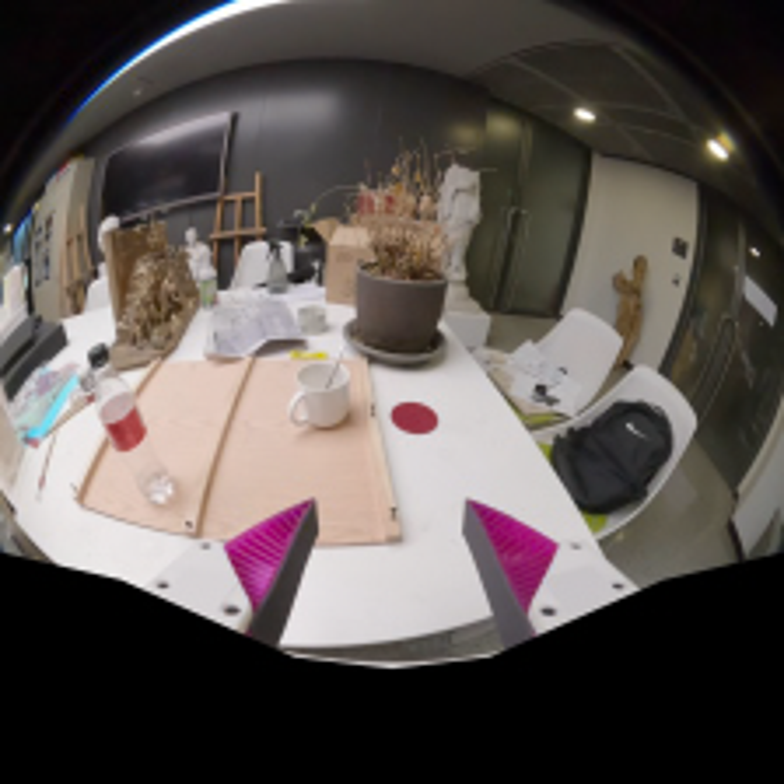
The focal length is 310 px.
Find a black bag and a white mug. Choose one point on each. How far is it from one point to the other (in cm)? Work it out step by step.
Black bag: at (607, 463), depth ≈ 74.9 cm
White mug: at (323, 407), depth ≈ 48.1 cm
Gap in the image plane ≈ 79.2 cm
Depth gap = 74.9 - 48.1 = 26.8 cm
Straight-line distance = sqrt(gap in the image plane^2 + depth gap^2) = sqrt(79.2^2 + 26.8^2) = 83.6 cm
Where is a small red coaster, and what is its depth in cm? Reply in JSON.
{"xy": [411, 418], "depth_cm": 57.4}
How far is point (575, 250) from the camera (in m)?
3.085
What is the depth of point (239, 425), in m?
0.494
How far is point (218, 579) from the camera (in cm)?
7.0
